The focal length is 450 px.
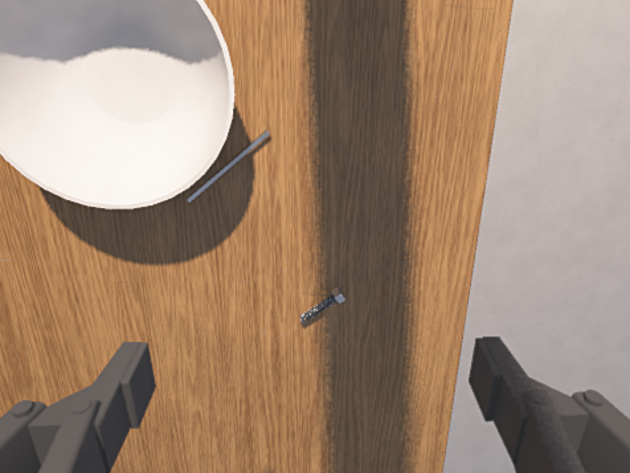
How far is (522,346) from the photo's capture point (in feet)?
4.152

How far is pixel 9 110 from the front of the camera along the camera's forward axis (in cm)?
29.2

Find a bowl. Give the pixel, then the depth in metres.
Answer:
(94, 69), 0.311 metres

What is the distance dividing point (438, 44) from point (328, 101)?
8.7cm

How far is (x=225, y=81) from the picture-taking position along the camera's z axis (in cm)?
27.8

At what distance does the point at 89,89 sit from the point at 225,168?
108 millimetres

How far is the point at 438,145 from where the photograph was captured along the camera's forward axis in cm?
33.8

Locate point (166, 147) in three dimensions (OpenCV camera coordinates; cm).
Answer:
(-10.6, -6.4, 32.4)

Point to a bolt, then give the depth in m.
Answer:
(323, 305), 0.385 m

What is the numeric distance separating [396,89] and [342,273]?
15.5cm

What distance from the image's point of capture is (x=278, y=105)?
0.325 meters

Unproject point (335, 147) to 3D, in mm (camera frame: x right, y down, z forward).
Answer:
(16, -68, 338)

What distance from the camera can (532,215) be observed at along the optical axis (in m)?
1.103

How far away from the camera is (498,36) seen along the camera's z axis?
12.03 inches

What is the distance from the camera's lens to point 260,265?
1.245 ft
